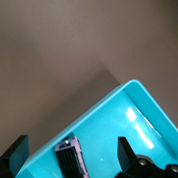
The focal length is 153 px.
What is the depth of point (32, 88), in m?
0.36
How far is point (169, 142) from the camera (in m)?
0.35
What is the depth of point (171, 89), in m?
0.37
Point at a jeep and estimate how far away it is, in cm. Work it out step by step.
Position in the image: (71, 158)
Edge pixels: (58, 163), (82, 156)
Size in the image = sqrt((82 - 58)^2 + (163 - 156)^2) = 25 px
True size ≈ 5.1 cm
Depth = focal length * true size / size in the image = 153 * 5.1 / 25 = 31.2 cm
